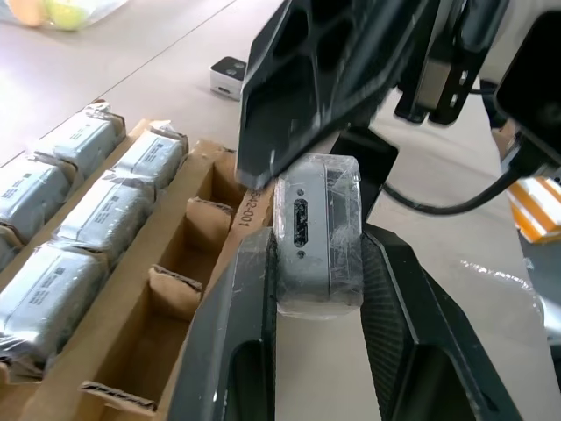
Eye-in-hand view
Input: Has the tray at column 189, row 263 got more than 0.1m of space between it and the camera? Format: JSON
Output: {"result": true}
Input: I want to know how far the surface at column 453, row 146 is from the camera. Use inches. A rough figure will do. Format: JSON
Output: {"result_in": 14}
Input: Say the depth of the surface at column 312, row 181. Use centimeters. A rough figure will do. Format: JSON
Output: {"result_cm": 9}
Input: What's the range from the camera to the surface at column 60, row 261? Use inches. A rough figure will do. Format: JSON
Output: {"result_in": 6}
